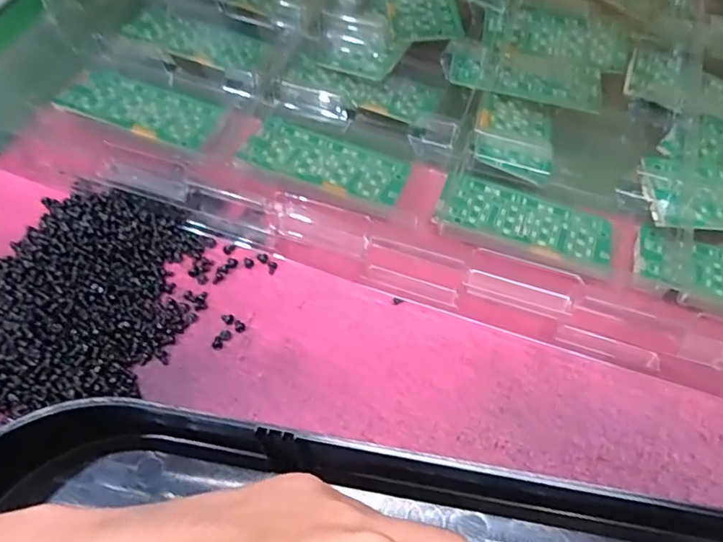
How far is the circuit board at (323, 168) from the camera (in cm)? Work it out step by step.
Endpoints: (251, 137), (402, 189)
Actual size ≈ 9.0 cm
Size in the image = √((402 - 251)² + (189 - 137)²) = 160 px
Focal length ≈ 580 px
Distance = focal length × actual size / size in the image = 580 × 9.0 / 160 = 32.6 cm
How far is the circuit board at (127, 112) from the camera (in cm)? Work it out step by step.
Endpoints: (71, 85), (212, 132)
Actual size ≈ 8.8 cm
Size in the image = √((212 - 71)² + (132 - 85)²) = 149 px
Distance = focal length × actual size / size in the image = 580 × 8.8 / 149 = 34.3 cm
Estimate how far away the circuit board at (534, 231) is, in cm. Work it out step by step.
Endpoints: (440, 197), (611, 253)
Actual size ≈ 9.8 cm
Size in the image = √((611 - 440)² + (253 - 197)²) = 180 px
Distance = focal length × actual size / size in the image = 580 × 9.8 / 180 = 31.6 cm
